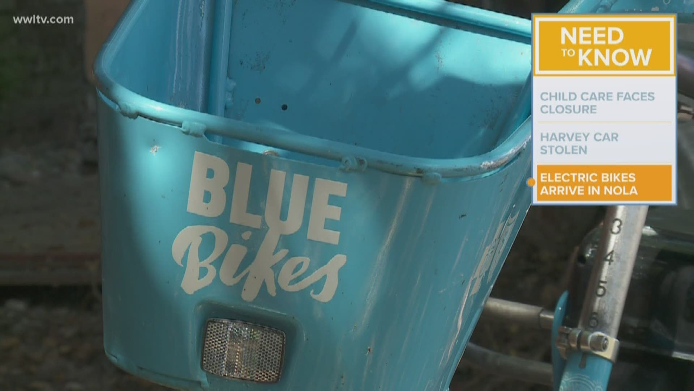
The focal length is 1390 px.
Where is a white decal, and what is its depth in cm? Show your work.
Location: (255, 221)
Endpoints: (188, 211), (346, 257)
Size in the image = sqrt((346 - 188)**2 + (257 - 211)**2) = 165 px
Real size ~ 15.7 cm
Depth = focal length * real size / size in the image = 1390 * 15.7 / 165 = 132.3 cm
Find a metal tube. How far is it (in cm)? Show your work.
Location: (613, 269)
Endpoints: (596, 330), (629, 206)
Size in the image = sqrt((629 - 596)**2 + (330 - 206)**2) = 128 px
Real size ~ 15.0 cm
Depth = focal length * real size / size in the image = 1390 * 15.0 / 128 = 162.9 cm
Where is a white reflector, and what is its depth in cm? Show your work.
Location: (243, 350)
Endpoints: (205, 342), (282, 359)
Size in the image = sqrt((282 - 205)**2 + (359 - 342)**2) = 79 px
Real size ~ 7.8 cm
Depth = focal length * real size / size in the image = 1390 * 7.8 / 79 = 137.2 cm
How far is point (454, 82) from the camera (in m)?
1.829
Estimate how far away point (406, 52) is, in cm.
184.5
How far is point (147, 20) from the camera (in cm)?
161.2
